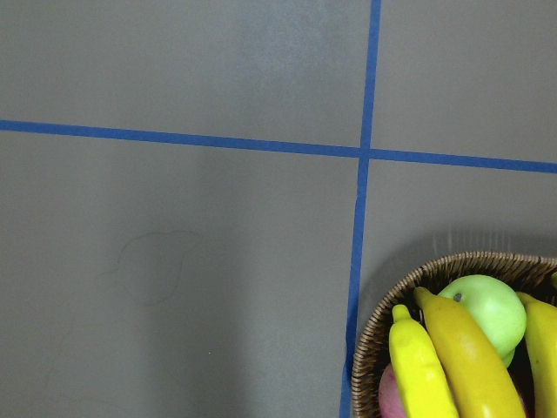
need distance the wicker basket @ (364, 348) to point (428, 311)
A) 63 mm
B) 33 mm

A

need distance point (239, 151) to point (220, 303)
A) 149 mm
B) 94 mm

A

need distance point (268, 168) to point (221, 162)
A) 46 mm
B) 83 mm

A

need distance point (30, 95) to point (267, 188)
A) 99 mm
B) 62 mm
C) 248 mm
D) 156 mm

C

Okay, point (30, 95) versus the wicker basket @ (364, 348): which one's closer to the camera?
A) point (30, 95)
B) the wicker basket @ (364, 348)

B

